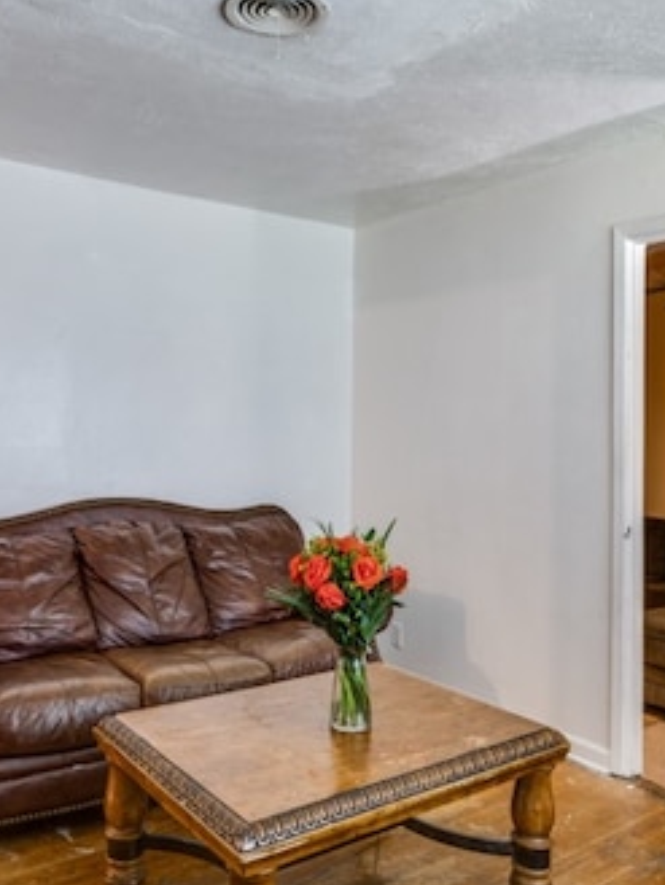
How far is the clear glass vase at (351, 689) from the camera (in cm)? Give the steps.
Edges: (353, 653), (350, 735)
Real size ≈ 22.2 cm
Size in pixels = √((353 − 350)² + (735 − 653)²) = 82 px
Focal length ≈ 810 px
Depth = focal length × real size / size in pixels = 810 × 22.2 / 82 = 219.3 cm
